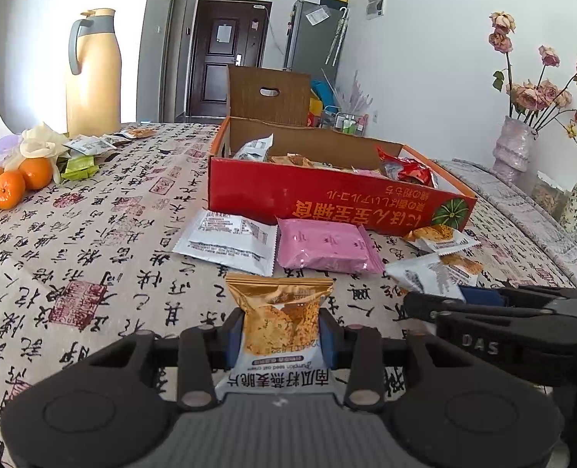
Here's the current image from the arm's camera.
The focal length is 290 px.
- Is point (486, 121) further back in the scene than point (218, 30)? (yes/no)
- no
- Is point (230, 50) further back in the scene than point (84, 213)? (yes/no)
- yes
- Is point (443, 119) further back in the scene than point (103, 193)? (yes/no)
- yes
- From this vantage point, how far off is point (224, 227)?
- roughly 25.3 centimetres
